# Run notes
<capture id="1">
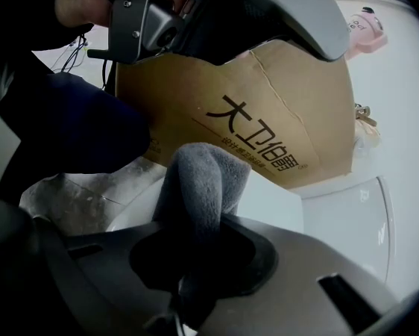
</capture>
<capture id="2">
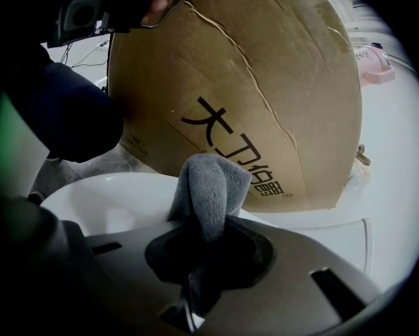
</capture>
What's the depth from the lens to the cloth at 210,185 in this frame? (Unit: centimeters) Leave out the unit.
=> 9
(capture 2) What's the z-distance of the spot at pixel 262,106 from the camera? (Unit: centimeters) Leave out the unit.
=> 11
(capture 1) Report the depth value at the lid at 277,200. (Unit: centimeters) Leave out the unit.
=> 24
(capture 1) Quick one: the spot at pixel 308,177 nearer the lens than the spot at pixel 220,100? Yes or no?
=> No
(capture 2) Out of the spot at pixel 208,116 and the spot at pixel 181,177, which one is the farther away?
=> spot at pixel 208,116
